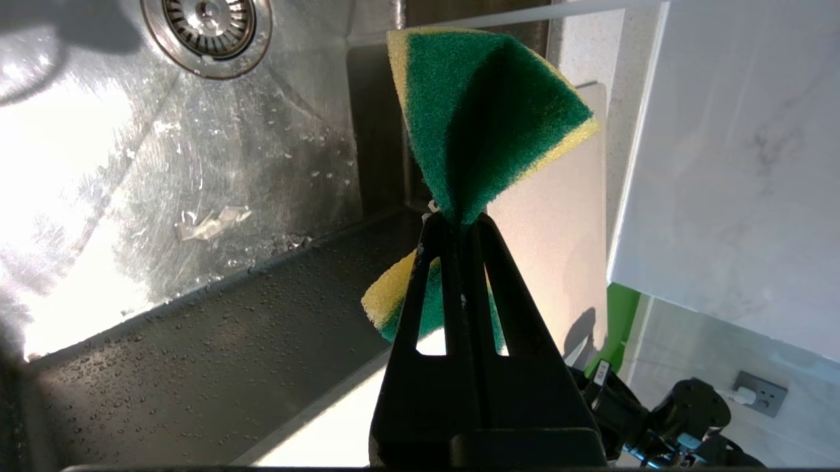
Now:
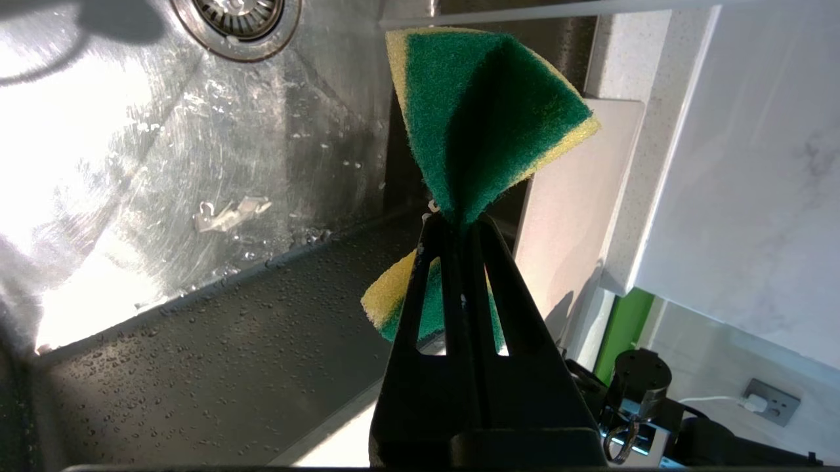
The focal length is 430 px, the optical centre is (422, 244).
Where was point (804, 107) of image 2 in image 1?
[750, 101]
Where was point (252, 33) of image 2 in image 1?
[227, 52]
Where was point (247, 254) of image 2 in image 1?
[229, 262]
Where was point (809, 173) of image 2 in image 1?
[761, 162]
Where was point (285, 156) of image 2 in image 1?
[263, 166]
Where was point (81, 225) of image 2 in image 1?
[67, 236]
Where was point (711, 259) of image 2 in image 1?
[680, 251]
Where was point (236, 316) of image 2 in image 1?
[219, 320]
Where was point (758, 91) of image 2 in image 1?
[708, 88]
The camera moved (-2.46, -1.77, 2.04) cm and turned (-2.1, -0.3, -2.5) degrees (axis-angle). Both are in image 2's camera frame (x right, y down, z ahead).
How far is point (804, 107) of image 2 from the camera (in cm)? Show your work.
Same point in image 1: (750, 101)
Lens distortion: small
Without the rotation = (750, 101) rotated by (2.1, 0.3, 2.5) degrees = (764, 97)
Shift in x = 764 − 804 = -40 px
Pixels from centre = 764 − 422 = 342 px
Depth = (focal length × move right − pixels from centre × move ahead) ÷ shift = (430 × (-2.46) − 342 × 2.04) ÷ (-40) = (-1057.8 − 697.68) ÷ (-40) = -1755.48 ÷ (-40) = 43.9 cm
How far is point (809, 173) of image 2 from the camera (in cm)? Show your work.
Same point in image 1: (761, 162)
Lens distortion: small
Without the rotation = (761, 162) rotated by (2.1, 0.3, 2.5) degrees = (771, 160)
Shift in x = 771 − 809 = -38 px
Pixels from centre = 771 − 422 = 349 px
Depth = (focal length × move right − pixels from centre × move ahead) ÷ shift = (430 × (-2.46) − 349 × 2.04) ÷ (-38) = (-1057.8 − 711.96) ÷ (-38) = -1769.76 ÷ (-38) = 46.6 cm
